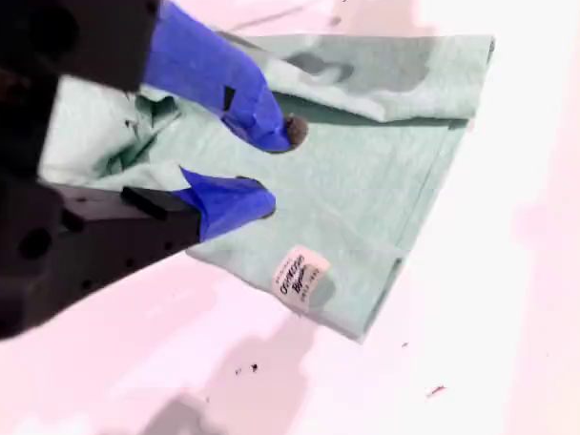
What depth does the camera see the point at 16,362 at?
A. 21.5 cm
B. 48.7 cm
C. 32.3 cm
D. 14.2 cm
A
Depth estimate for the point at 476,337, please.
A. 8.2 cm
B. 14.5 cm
B
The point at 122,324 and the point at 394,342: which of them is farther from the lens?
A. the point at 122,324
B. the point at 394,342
A
